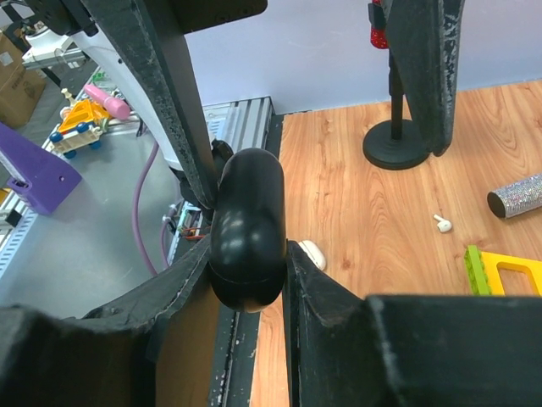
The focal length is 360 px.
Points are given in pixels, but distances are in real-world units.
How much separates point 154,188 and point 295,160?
0.909 ft

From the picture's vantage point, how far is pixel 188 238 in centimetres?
60.1

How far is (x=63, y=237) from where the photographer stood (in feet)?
2.21

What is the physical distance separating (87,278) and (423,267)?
521mm

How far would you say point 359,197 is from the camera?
570 millimetres

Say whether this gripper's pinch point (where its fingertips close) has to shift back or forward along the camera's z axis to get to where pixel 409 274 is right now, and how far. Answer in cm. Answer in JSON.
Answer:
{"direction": "forward", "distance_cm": 32.5}

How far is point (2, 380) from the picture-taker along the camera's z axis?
35mm

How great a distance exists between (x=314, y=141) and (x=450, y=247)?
0.30 metres

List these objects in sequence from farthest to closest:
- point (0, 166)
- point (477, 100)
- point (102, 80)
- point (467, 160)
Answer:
point (0, 166) > point (102, 80) > point (477, 100) > point (467, 160)

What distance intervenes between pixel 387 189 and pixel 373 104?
0.698 feet

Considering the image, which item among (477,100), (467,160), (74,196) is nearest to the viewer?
(467,160)

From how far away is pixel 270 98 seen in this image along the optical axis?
79.3 cm

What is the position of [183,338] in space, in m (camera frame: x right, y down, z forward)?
(-0.022, 0.033, 0.089)

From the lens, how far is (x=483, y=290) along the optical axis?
41.5 centimetres

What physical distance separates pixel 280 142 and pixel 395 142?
214 mm

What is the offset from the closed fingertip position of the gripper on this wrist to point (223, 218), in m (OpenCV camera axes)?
(-0.006, -0.013, -0.036)

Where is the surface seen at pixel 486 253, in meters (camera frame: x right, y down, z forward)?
(0.265, 0.062, 0.448)

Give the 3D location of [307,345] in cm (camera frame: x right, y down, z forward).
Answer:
(0.8, 3.1, 8.0)

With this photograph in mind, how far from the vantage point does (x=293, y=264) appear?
112 millimetres

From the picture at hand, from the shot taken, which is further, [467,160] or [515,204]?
[467,160]

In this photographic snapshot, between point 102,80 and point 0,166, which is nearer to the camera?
point 102,80

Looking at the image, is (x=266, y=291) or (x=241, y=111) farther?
(x=241, y=111)

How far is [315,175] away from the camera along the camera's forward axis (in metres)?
0.62

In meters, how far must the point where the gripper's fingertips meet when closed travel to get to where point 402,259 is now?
0.39

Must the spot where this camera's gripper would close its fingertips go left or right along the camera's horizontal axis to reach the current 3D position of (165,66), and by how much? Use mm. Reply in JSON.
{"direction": "left", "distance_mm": 23}

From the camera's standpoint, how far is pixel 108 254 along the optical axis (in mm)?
622

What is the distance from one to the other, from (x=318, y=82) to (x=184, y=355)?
0.73 m
